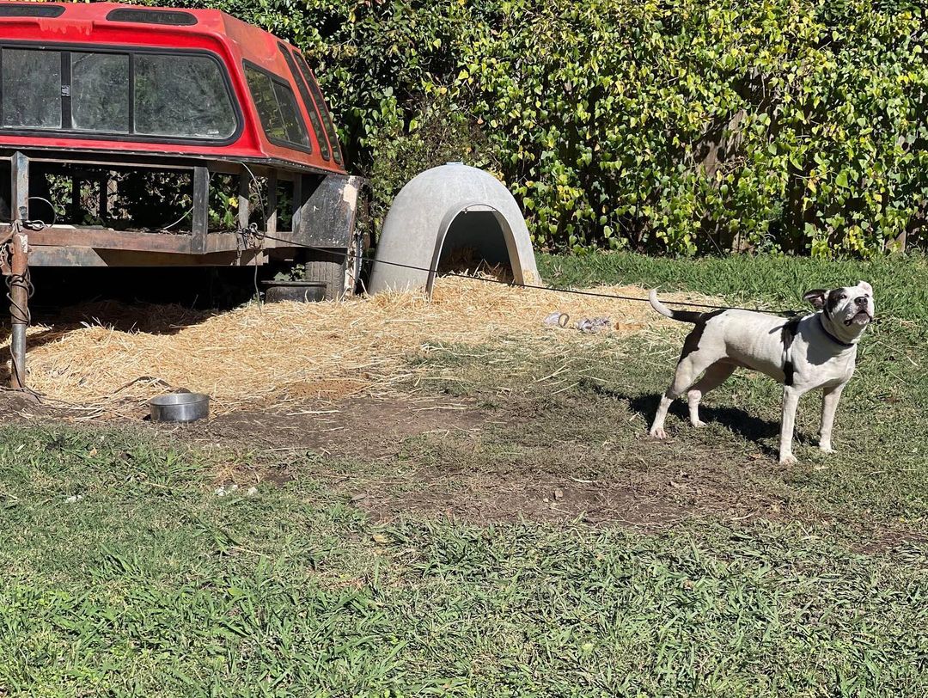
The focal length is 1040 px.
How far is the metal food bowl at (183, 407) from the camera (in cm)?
571.9
